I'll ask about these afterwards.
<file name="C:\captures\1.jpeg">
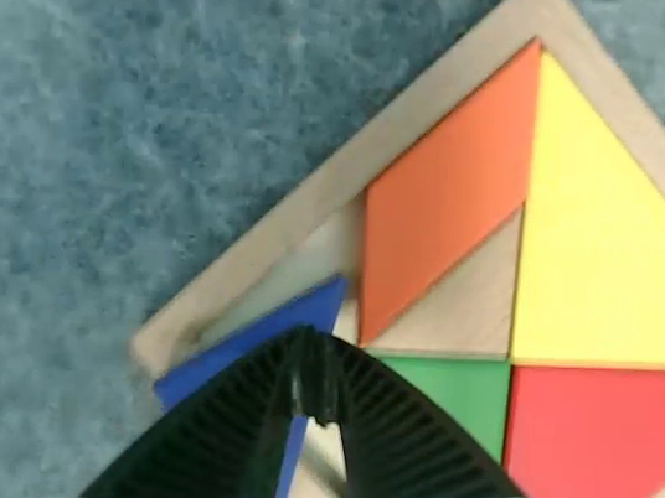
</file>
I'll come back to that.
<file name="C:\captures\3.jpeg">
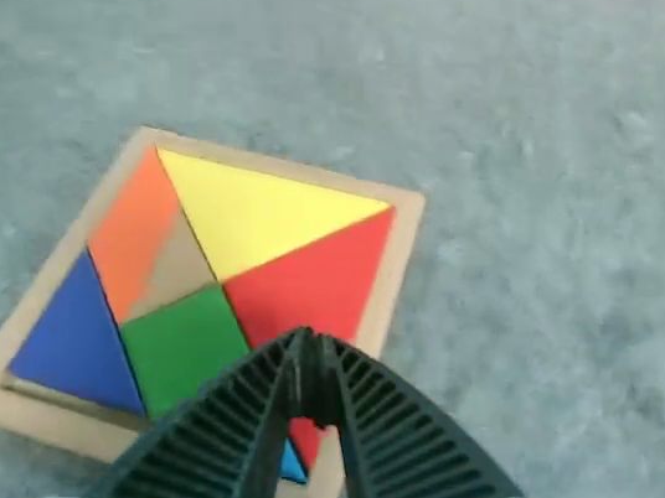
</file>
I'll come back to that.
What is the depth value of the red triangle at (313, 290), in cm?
I'd say 19.5 cm.
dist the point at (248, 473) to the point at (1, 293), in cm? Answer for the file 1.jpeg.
Roughly 7.9 cm in a straight line.
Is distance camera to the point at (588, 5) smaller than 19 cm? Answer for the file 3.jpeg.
no
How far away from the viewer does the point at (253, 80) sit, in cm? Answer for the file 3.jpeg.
Roughly 26.5 cm.
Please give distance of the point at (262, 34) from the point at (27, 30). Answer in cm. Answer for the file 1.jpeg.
Around 5.0 cm, point to point.
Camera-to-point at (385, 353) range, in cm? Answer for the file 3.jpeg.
About 19.2 cm from the camera.
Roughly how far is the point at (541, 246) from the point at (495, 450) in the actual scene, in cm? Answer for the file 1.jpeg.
4.9 cm
